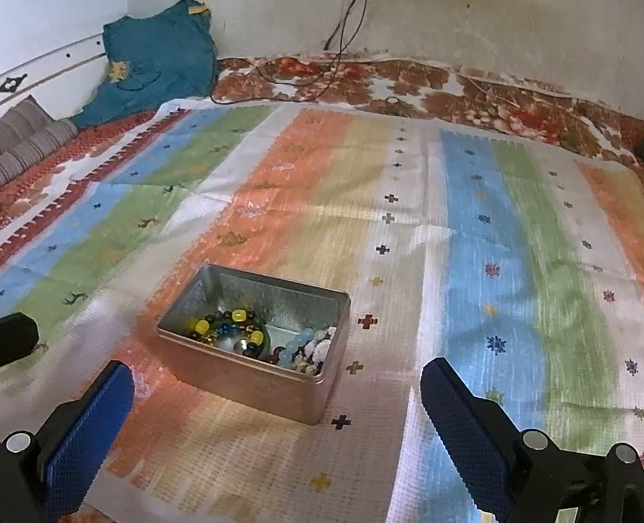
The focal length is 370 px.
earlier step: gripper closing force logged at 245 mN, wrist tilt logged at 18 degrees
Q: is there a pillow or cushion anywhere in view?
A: yes, there are cushions at the upper left.
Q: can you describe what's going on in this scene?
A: an open metal tin with beaded jewelry-like items inside sits on a striped, patterned cloth. behind it there's a brown and red floral fabric, a teal cushion, a gray striped cushion and a dark cable near a pale wall. black gripper fingers with blue pads reach in from the bottom corners.
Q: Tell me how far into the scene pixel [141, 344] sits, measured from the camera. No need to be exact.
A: Around 33 centimetres.
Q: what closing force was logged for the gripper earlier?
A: 245 mN
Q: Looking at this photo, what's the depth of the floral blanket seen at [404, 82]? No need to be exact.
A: Around 91 centimetres.
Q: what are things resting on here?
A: a colorful striped cloth
